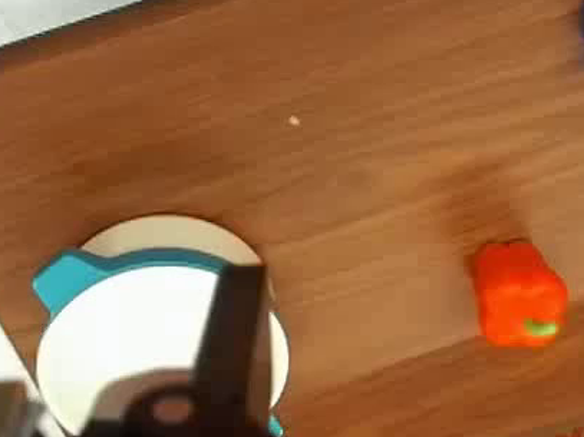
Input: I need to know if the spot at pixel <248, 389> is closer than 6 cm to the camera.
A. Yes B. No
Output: B
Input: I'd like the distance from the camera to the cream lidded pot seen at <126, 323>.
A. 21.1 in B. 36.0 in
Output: A
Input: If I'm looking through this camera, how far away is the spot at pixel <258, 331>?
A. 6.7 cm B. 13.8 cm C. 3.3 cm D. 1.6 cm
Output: B
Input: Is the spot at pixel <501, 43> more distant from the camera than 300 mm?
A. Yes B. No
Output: A
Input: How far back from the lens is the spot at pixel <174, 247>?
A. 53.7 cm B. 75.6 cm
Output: A
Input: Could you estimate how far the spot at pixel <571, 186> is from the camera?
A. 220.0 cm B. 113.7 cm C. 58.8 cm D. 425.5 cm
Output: C
